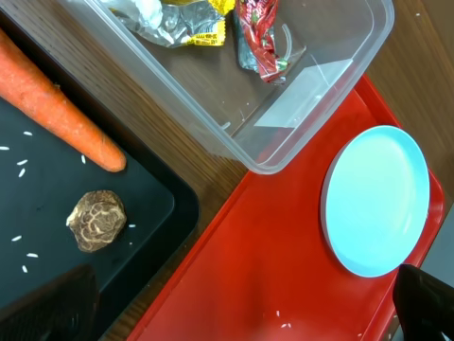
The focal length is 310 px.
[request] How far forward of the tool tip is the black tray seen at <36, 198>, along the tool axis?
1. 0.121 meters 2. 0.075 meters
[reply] 1
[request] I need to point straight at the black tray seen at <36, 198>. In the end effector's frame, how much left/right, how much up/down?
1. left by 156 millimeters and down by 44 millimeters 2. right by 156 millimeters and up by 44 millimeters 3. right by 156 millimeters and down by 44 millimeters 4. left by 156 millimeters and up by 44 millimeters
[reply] 1
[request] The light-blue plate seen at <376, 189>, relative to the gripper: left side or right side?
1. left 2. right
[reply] 2
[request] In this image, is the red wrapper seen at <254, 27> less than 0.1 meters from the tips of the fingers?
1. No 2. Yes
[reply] 1
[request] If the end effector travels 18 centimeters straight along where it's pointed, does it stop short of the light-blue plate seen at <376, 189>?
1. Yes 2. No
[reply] 1
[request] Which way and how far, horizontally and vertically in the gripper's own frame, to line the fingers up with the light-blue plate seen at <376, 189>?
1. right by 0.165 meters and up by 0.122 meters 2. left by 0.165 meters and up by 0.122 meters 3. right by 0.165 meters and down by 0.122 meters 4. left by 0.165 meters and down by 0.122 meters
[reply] 3
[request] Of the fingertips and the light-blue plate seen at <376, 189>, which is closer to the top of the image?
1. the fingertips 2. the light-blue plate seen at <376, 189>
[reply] 2
